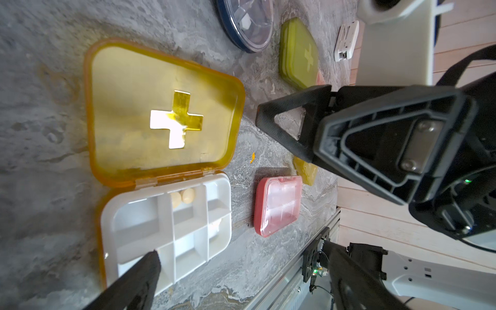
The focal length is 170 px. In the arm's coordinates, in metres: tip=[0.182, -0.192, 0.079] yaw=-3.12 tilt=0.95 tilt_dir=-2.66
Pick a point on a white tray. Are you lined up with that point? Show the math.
White tray: pixel (166, 223)
Going straight down, the gripper lands at: (188, 227)
Error right in the image ≈ -0.015 m
Error up in the image ≈ 0.008 m
Image right, in the arm's axes = (cos(yaw), sin(yaw)) = (cos(-3.12), sin(-3.12)) = (-1.000, -0.022)
Image up, in the arm's axes = (-sin(yaw), cos(yaw)) = (0.022, -1.000)
Move = error right × image right + error up × image up = -0.015 × (-1.000, -0.022) + 0.008 × (0.022, -1.000) = (0.015, -0.008) m
Target = tip + move = (0.182, -0.192) + (0.015, -0.008) = (0.197, -0.200) m
Distance to move = √(0.015² + (-0.008)²) = 0.017 m
Lined up (within 0.02 m)? 0.017 < 0.02, so yes
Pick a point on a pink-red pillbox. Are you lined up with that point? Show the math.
Pink-red pillbox: pixel (278, 204)
Going straight down, the gripper lands at: (188, 227)
Error right in the image ≈ 0.120 m
Error up in the image ≈ -0.015 m, ignoring height (the point only appears above the landing spot because of the viewpoint)
Image right, in the arm's axes = (cos(yaw), sin(yaw)) = (cos(-3.12), sin(-3.12)) = (-1.000, -0.022)
Image up, in the arm's axes = (-sin(yaw), cos(yaw)) = (0.022, -1.000)
Move = error right × image right + error up × image up = 0.120 × (-1.000, -0.022) + (-0.015) × (0.022, -1.000) = (-0.120, 0.012) m
Target = tip + move = (0.182, -0.192) + (-0.120, 0.012) = (0.062, -0.180) m
Distance to move = √((-0.120)² + 0.012²) = 0.121 m
Lined up (within 0.02 m)? 0.121 ≥ 0.02, so no
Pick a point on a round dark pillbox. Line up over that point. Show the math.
Round dark pillbox: pixel (247, 21)
Going straight down, the gripper lands at: (188, 227)
Error right in the image ≈ 0.061 m
Error up in the image ≈ 0.158 m
Image right, in the arm's axes = (cos(yaw), sin(yaw)) = (cos(-3.12), sin(-3.12)) = (-1.000, -0.022)
Image up, in the arm's axes = (-sin(yaw), cos(yaw)) = (0.022, -1.000)
Move = error right × image right + error up × image up = 0.061 × (-1.000, -0.022) + 0.158 × (0.022, -1.000) = (-0.058, -0.159) m
Target = tip + move = (0.182, -0.192) + (-0.058, -0.159) = (0.124, -0.351) m
Distance to move = √((-0.058)² + (-0.159)²) = 0.169 m
Lined up before moving (within 0.02 m)? 0.169 ≥ 0.02, so no
